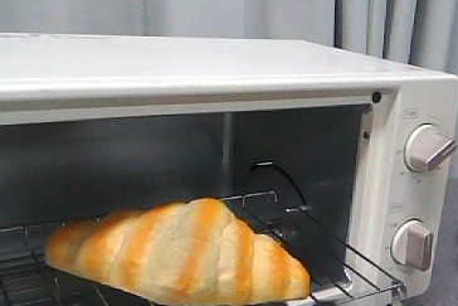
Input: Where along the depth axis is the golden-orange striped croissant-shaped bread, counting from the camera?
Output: around 0.344 m
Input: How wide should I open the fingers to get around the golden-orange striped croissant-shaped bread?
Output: around 0.061 m
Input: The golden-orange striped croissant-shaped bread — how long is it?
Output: around 0.147 m
